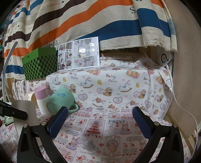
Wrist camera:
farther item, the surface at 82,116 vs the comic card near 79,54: the comic card near 79,54
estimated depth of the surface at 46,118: 22.8 centimeters
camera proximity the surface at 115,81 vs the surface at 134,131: the surface at 134,131
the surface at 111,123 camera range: 21.9 centimeters
